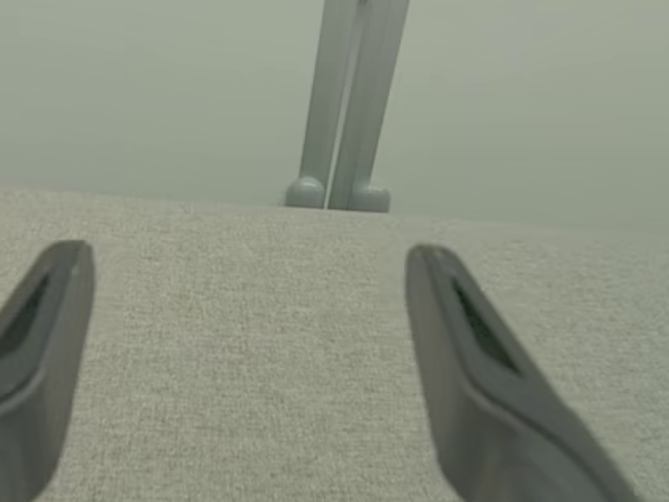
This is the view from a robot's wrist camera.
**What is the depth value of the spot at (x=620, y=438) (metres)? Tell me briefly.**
The estimated depth of the spot at (x=620, y=438) from the camera is 0.319m.

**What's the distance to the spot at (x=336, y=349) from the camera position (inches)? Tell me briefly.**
From the lens, the spot at (x=336, y=349) is about 13.3in away.

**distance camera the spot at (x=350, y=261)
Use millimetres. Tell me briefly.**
The spot at (x=350, y=261) lies at roughly 413mm from the camera.

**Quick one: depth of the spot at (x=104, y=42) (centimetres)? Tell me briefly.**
The z-distance from the camera to the spot at (x=104, y=42) is 69.8cm.

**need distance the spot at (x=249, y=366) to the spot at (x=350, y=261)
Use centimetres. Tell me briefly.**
From the spot at (x=249, y=366) to the spot at (x=350, y=261) it is 11.2cm.

